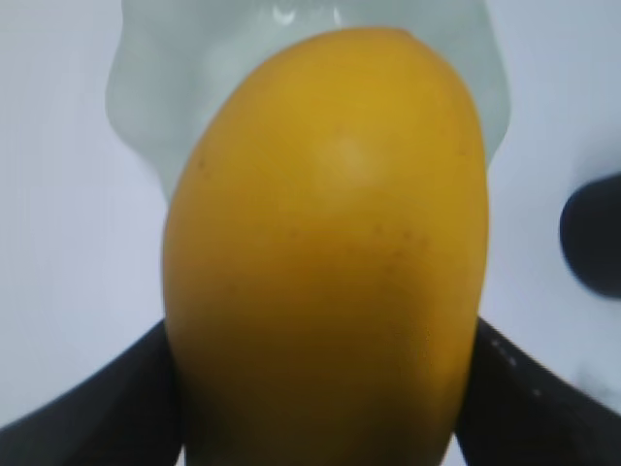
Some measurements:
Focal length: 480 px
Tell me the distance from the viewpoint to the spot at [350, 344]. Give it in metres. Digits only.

0.085

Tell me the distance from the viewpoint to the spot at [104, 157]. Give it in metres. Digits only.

0.269

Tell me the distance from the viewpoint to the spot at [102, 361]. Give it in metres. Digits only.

0.256

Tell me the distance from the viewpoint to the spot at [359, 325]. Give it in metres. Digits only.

0.084

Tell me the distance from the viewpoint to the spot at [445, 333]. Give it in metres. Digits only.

0.092

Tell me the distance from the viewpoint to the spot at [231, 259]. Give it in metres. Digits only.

0.085

